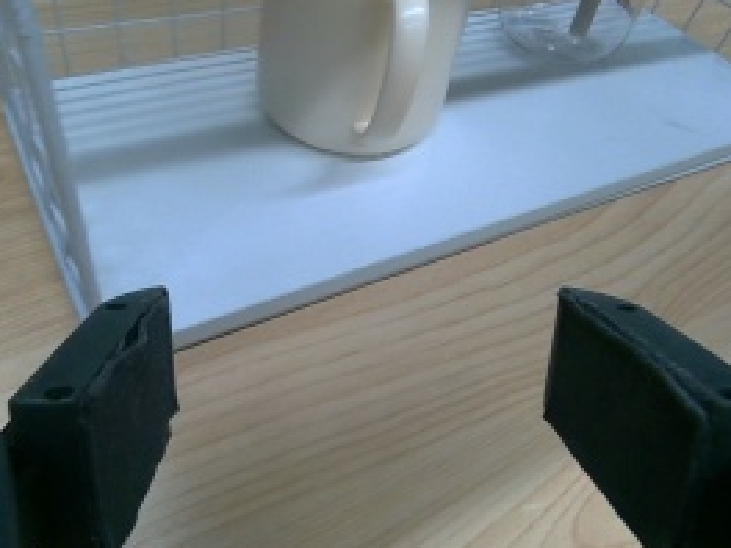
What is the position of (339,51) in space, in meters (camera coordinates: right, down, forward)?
(-0.010, -0.080, 0.220)

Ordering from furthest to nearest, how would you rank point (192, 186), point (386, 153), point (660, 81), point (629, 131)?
point (660, 81) → point (629, 131) → point (386, 153) → point (192, 186)

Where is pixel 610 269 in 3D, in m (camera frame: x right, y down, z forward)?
(0.104, -0.001, 0.270)

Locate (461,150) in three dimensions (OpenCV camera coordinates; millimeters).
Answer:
(42, -55, 279)

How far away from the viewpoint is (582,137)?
30.4 centimetres

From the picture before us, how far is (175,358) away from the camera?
0.198 meters

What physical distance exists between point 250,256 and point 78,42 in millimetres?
183

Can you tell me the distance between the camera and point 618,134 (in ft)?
1.025

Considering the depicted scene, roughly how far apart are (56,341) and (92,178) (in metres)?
0.068

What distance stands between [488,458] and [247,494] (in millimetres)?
79

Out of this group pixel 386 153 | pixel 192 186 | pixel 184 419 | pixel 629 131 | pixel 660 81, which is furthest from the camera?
pixel 660 81

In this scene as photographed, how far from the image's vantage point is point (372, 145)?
0.825ft

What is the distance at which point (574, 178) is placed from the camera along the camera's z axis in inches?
11.08

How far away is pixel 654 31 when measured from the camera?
40.3cm

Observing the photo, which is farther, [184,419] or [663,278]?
[663,278]

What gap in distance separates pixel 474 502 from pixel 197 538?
84mm

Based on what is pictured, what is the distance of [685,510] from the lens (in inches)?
2.78

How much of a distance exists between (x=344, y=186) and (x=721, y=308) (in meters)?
0.167

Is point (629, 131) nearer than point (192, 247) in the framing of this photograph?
No

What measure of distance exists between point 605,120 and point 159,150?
219mm

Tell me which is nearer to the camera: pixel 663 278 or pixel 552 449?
pixel 552 449

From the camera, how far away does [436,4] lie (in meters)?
0.216

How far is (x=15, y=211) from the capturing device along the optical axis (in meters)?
0.224
